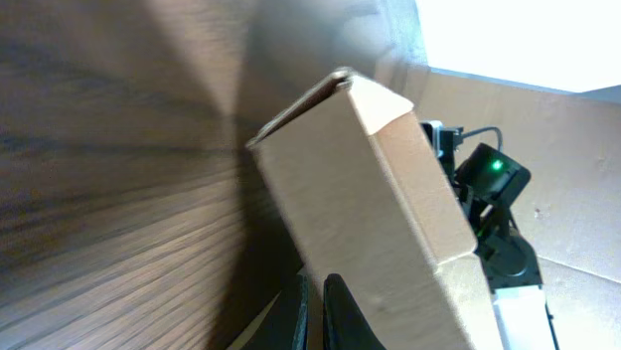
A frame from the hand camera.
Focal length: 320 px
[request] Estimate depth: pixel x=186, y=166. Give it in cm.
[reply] 9.9 centimeters
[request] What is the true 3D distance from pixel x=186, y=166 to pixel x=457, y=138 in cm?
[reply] 32.8 centimeters
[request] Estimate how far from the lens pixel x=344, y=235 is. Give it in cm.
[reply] 11.5 centimeters
